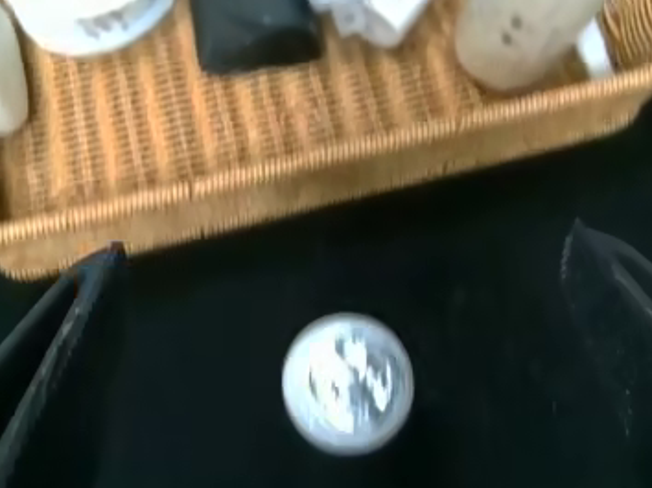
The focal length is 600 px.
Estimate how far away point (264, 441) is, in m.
0.32
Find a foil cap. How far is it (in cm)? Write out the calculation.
Location: (349, 382)
Edges: (348, 313), (348, 455)
Size in pixels = 455 - 313 = 142 px
Real size ≈ 4.5 cm
Distance = focal length · real size / size in pixels = 600 · 4.5 / 142 = 19.0 cm
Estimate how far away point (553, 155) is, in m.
0.35
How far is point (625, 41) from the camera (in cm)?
34.2
